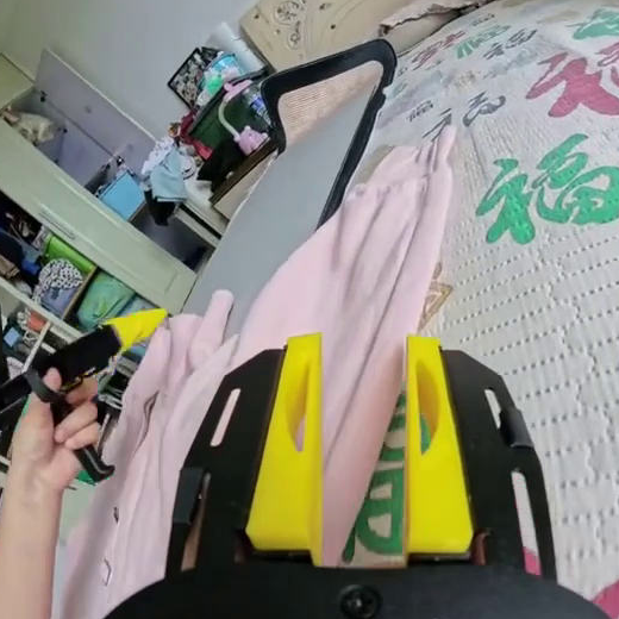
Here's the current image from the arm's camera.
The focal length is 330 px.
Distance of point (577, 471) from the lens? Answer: 10.1 centimetres from the camera.
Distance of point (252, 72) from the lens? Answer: 154.5 centimetres from the camera.
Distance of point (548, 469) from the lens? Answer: 11.0 centimetres from the camera.
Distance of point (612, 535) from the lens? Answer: 7.4 centimetres from the camera.
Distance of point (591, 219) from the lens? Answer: 15.8 centimetres from the camera.
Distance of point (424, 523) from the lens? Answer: 5.4 centimetres from the camera.
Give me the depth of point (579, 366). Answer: Looks like 12.5 centimetres.
